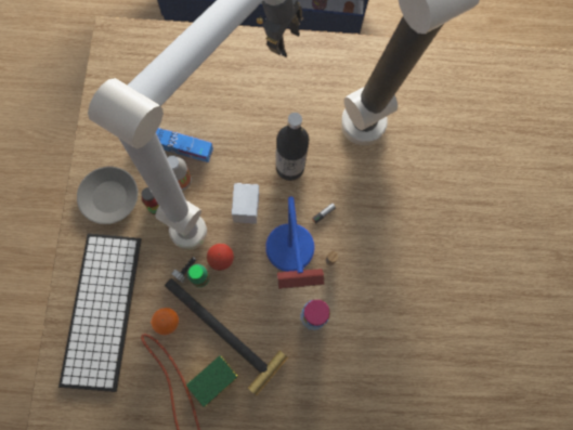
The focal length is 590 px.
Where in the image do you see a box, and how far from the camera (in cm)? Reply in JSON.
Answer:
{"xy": [185, 145], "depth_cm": 149.1}

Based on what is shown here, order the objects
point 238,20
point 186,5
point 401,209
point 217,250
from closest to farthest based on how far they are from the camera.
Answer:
1. point 238,20
2. point 217,250
3. point 401,209
4. point 186,5

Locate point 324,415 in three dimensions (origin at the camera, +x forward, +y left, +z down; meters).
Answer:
(1.380, -0.088, 0.461)

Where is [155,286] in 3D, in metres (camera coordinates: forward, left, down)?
(1.445, 0.314, 0.171)

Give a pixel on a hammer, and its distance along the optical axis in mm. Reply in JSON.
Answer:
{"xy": [231, 339], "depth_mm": 1393}

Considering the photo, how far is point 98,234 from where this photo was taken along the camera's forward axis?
146.0 cm

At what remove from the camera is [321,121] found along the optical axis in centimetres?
156.7

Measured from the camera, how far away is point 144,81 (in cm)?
81.7

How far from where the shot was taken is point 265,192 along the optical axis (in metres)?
1.513

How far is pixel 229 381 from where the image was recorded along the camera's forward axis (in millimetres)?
1362

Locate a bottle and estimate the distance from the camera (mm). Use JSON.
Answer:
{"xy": [198, 275], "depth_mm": 1361}

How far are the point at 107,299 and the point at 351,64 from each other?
877 millimetres

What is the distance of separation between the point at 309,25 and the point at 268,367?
61.47 inches

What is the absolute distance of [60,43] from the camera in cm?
261.6

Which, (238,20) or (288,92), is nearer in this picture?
(238,20)

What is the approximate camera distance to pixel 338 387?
1397mm

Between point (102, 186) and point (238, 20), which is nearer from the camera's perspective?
point (238, 20)

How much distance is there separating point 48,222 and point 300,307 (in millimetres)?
1396

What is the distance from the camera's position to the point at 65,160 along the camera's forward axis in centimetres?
247.9

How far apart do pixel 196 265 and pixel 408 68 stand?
0.637m
